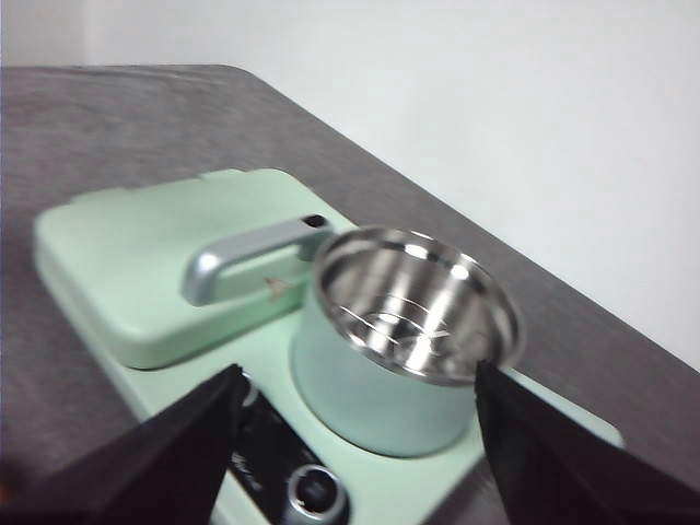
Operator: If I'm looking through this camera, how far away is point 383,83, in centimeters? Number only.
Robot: 81.4
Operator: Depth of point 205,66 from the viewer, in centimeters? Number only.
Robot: 96.5
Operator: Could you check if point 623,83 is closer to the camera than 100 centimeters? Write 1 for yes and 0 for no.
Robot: 1
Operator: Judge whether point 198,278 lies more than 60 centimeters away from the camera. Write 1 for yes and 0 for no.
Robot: 0
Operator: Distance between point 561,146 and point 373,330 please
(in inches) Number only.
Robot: 16.7
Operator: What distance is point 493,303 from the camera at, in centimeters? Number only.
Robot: 37.9
